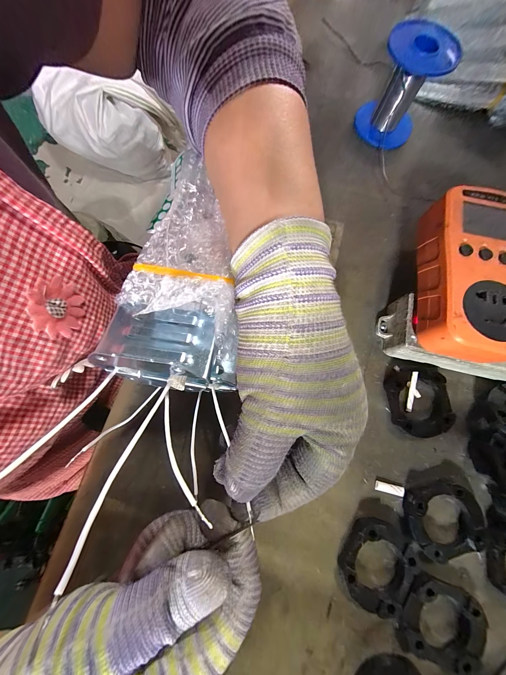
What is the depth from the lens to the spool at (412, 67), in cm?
23.1
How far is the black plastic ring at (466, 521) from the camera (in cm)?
17.8
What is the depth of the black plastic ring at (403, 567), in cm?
17.2
